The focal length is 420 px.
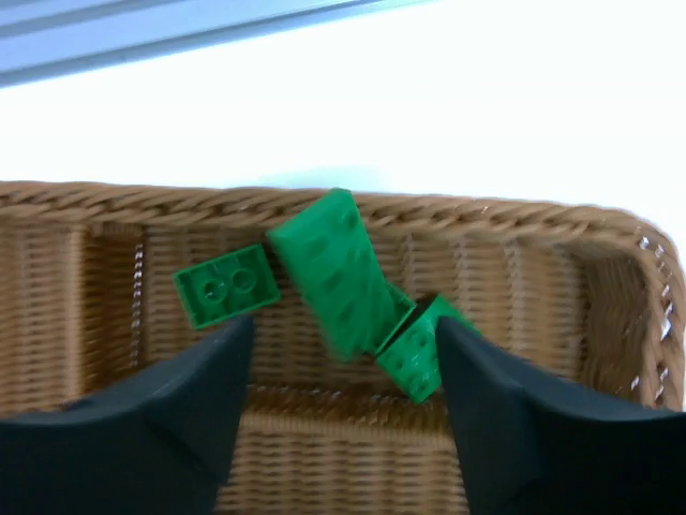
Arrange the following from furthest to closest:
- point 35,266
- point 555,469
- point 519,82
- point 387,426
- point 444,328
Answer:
point 35,266 → point 519,82 → point 387,426 → point 444,328 → point 555,469

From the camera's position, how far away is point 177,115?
0.24 metres

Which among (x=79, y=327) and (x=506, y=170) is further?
(x=506, y=170)

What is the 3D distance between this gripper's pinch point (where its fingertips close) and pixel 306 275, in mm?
28

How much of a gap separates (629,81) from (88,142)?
30.7 centimetres

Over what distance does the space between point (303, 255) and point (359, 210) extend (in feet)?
0.12

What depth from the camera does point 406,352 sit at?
0.21m

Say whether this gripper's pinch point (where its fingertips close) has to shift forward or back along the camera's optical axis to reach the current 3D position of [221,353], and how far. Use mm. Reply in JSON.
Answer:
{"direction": "back", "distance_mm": 40}

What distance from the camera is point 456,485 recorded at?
24.0cm

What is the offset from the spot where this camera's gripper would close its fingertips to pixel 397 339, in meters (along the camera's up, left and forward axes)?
(-0.017, -0.026, 0.063)

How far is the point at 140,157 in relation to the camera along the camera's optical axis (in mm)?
247

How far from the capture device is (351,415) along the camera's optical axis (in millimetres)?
206

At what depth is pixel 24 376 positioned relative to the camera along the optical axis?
255mm

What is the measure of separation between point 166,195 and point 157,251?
0.234 feet

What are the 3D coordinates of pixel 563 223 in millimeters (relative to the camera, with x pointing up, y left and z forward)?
(17, -90, 177)

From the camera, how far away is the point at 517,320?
0.756 feet

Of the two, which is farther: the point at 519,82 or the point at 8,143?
the point at 8,143

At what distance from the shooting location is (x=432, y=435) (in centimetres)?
19.2

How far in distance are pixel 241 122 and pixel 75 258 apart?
112 mm

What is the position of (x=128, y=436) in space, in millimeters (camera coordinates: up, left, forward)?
(-26, 33, 63)

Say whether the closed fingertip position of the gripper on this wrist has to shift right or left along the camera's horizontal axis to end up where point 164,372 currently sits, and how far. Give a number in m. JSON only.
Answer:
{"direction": "left", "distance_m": 0.038}

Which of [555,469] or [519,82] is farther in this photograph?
[519,82]

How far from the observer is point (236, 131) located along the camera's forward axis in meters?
0.24

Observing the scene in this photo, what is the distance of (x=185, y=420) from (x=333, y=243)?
97 mm

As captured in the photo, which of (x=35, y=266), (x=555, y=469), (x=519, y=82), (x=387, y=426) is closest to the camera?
(x=555, y=469)

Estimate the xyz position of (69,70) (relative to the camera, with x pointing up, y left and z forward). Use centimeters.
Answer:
(11.3, 16.6, 24.6)

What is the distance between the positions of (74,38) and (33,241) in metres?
0.12
